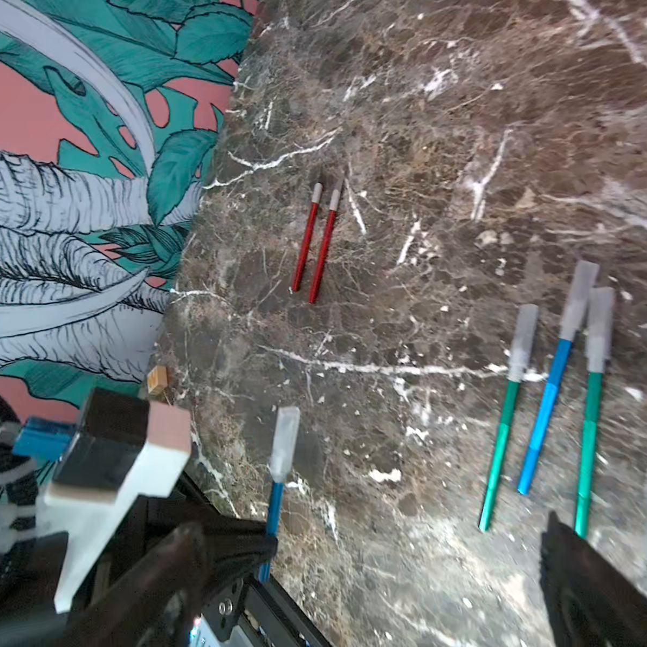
Robot, how far forward along the tool axis is the translucent protective cap at pixel [584, 279] from your fingertips (cm)? Digits only.
15.6
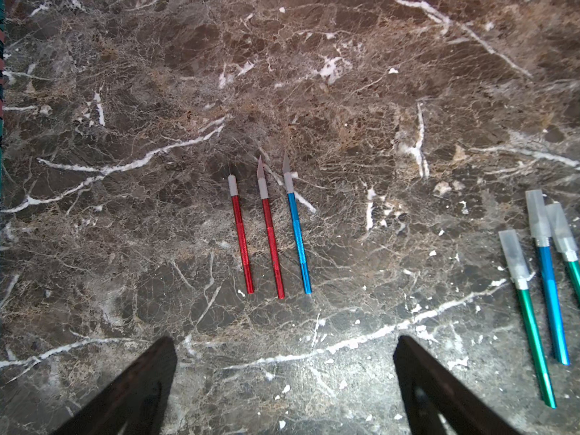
Robot, how far forward along the tool axis is the protective cap at pixel [566, 245] from your fingertips (cm)? Digits only.
11.5
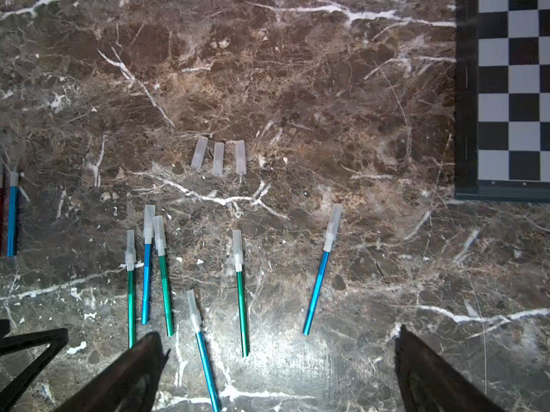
Robot, how far forward along the tool axis is the translucent protective cap at pixel [336, 213] from your fingertips (cm)? Digits only.
17.9
